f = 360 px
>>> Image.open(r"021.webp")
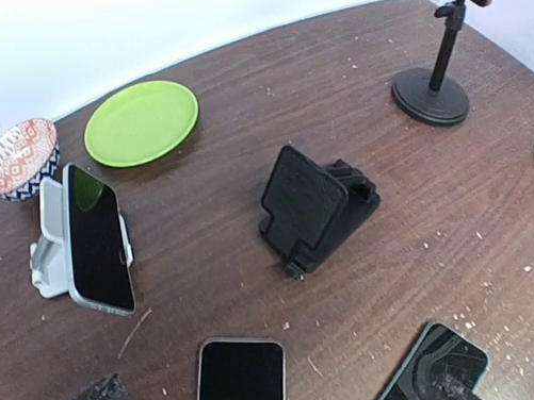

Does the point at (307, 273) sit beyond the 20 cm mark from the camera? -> yes
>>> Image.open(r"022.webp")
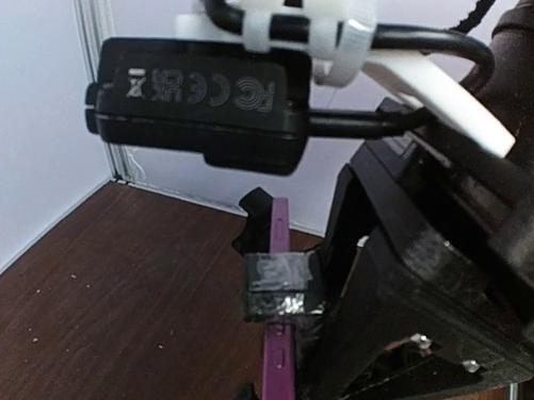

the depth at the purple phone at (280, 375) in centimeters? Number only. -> 8.0
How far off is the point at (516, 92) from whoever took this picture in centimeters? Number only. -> 6.6
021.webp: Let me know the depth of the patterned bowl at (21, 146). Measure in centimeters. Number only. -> 40.1
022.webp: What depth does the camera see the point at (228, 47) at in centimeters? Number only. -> 6.6
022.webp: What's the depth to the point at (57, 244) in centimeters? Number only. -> 51.1
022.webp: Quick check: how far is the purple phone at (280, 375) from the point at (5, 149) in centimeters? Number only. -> 57.7
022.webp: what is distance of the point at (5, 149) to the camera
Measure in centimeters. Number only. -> 46.0
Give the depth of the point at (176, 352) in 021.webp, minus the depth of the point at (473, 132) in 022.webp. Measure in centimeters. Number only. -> 22.5
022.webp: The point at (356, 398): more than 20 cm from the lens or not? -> no
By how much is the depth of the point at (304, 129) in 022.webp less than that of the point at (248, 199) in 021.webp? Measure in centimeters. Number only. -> 30.0
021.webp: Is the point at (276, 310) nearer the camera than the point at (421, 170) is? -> yes
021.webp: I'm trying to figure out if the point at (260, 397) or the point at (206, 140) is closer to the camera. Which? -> point at (260, 397)
